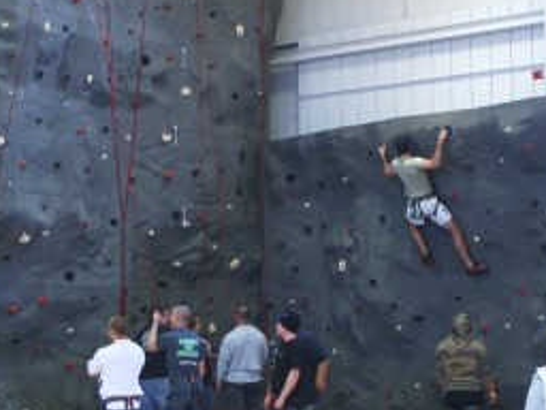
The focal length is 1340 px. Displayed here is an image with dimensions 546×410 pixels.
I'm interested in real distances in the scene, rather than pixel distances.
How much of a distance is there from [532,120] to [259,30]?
415 centimetres

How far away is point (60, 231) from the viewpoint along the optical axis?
13707mm

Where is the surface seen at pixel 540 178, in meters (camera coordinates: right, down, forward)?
(2.68, -0.27, 13.50)

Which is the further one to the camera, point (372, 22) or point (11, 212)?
point (372, 22)

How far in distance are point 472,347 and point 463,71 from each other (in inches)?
155

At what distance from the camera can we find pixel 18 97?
13382 millimetres

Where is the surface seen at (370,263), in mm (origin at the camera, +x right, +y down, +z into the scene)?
(1063, 643, 14753)

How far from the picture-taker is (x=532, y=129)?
13.5 metres

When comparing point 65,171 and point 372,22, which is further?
point 372,22

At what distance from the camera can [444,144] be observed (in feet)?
46.3

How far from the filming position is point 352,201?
591 inches

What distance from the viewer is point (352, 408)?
1474 cm

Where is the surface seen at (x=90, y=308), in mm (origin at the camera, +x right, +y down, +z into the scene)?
(-1915, 1086, 14023)

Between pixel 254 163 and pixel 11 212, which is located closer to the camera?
pixel 11 212

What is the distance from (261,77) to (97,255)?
11.4ft

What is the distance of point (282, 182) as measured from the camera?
15.8 metres

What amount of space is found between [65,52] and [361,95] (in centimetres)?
413

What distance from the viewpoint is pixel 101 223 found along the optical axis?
558 inches

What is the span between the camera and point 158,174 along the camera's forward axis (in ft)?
48.8

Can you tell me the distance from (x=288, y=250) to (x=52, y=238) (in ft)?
10.4

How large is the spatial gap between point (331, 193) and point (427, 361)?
7.57 ft
